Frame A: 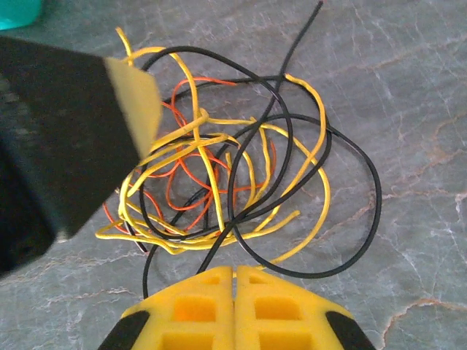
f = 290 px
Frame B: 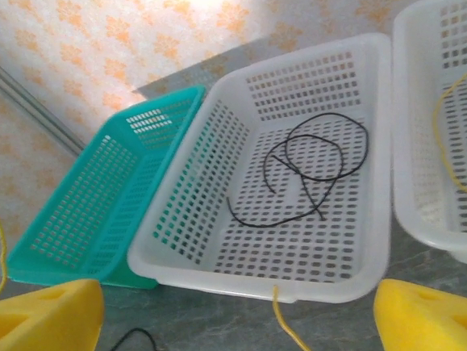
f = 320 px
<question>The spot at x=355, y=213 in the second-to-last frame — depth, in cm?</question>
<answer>18.3 cm</answer>
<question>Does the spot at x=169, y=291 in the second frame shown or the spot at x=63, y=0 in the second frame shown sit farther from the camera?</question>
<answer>the spot at x=63, y=0 in the second frame shown</answer>
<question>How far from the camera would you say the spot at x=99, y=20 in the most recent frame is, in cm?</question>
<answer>57.9 cm</answer>
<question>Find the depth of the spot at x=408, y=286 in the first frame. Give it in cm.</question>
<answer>16.8 cm</answer>
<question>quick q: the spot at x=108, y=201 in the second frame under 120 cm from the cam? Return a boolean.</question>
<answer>true</answer>
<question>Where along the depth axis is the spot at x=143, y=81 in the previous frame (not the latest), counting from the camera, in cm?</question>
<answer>11.0 cm</answer>
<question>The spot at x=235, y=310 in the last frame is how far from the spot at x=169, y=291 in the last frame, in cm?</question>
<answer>10.7 cm</answer>
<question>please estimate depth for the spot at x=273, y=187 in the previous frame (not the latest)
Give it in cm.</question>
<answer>19.5 cm</answer>
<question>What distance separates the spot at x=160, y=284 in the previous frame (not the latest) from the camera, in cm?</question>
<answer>21.0 cm</answer>
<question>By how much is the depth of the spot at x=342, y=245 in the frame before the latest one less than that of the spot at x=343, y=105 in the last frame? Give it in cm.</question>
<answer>28.3 cm</answer>
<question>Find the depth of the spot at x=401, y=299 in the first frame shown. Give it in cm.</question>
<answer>16.8 cm</answer>
